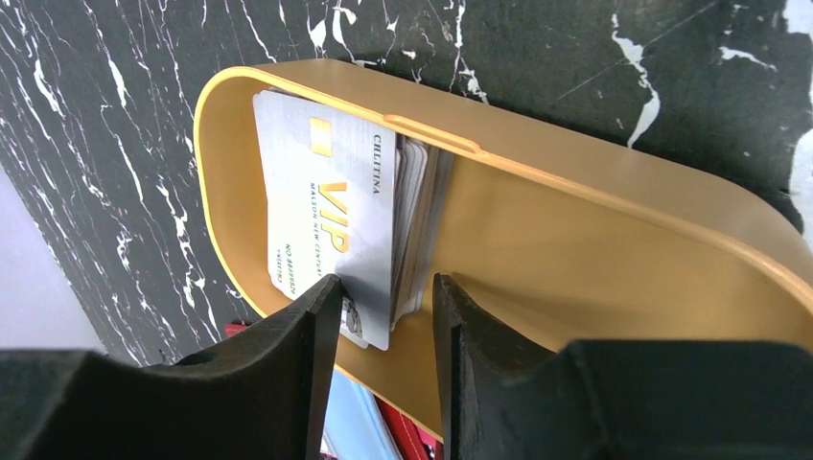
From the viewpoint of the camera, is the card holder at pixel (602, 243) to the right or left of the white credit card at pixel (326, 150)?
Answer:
right
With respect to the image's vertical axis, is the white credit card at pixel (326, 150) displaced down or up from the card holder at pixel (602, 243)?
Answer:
up
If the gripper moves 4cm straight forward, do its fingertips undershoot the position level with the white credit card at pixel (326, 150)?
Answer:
No.
